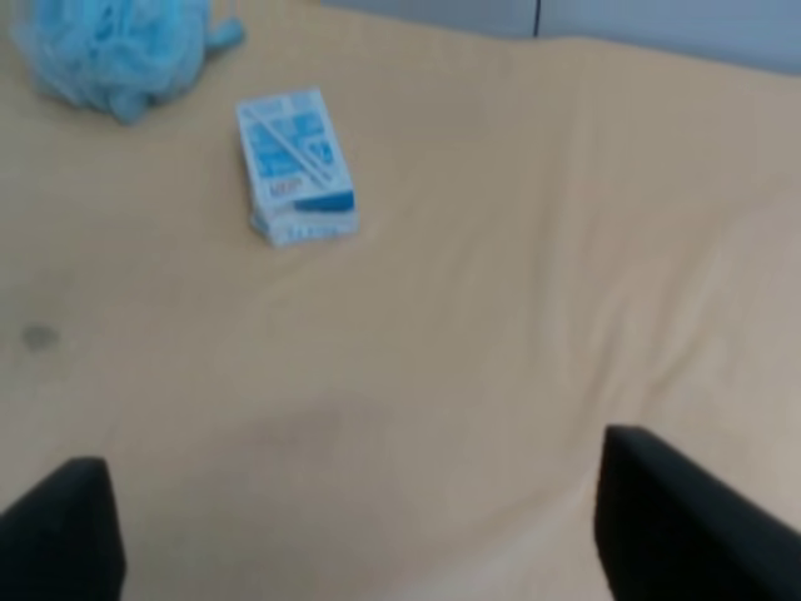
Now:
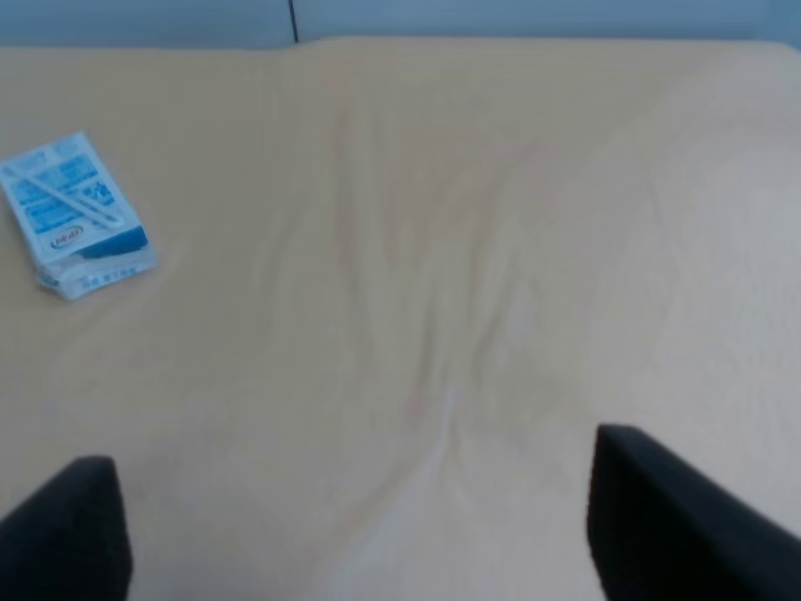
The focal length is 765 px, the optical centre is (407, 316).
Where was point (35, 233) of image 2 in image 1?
[259, 176]
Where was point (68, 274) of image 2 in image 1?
[278, 221]
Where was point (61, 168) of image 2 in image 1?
[294, 120]
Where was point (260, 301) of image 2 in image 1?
[445, 286]
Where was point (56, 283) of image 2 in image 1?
[267, 227]
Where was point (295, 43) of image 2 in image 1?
[534, 37]
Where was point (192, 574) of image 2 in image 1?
[327, 530]
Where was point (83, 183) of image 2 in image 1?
[310, 138]
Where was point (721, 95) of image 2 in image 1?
out of view
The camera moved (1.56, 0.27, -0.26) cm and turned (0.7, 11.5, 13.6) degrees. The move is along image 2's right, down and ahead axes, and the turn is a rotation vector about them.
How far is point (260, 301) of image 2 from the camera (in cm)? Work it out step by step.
In image 1: (445, 286)
Lens distortion: small
With the camera's turn undone = (445, 286) rotated by (-0.7, -11.5, -13.6) degrees = (285, 305)
Parallax in x = 285 - 260 = 25 px
Pixels from centre = 285 - 407 = -122 px
Depth = (focal length × move right - pixels from centre × move ahead) / parallax = (765 × 1.56 - (-122) × (-0.26)) / 25 = (1193.4 - 31.72) / 25 = 1161.68 / 25 = 46.5 cm
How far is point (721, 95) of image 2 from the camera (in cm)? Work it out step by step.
In image 1: out of view, so can't triangulate
Estimated depth ≈ 58.9 cm
